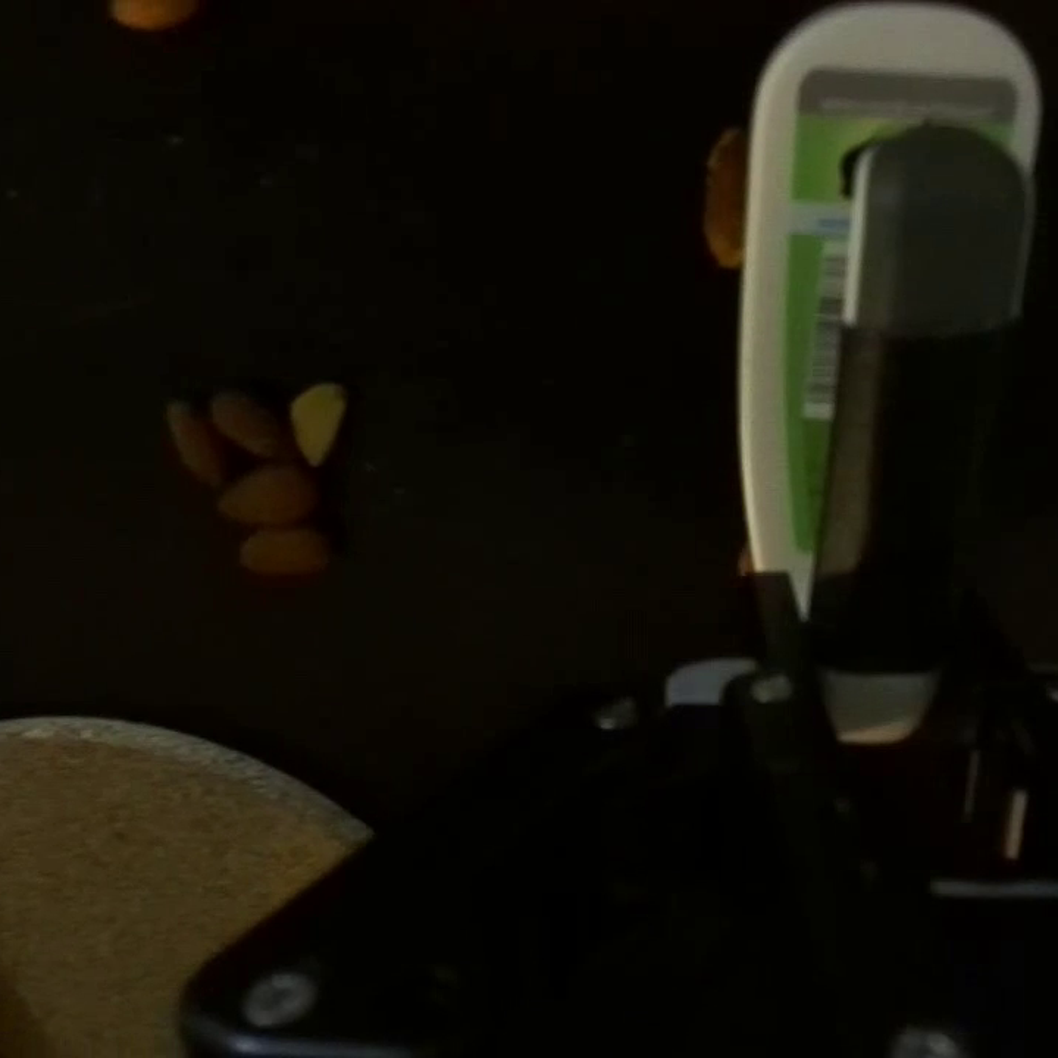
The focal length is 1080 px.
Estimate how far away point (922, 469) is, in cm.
13.5
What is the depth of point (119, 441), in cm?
21.0
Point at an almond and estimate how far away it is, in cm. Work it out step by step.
Location: (272, 494)
Edges: (222, 495), (315, 495)
Size in the image = 315 - 222 = 93 px
Real size: about 1.9 cm
Depth = focal length * real size / size in the image = 1080 * 1.9 / 93 = 22.1 cm
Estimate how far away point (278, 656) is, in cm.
22.3
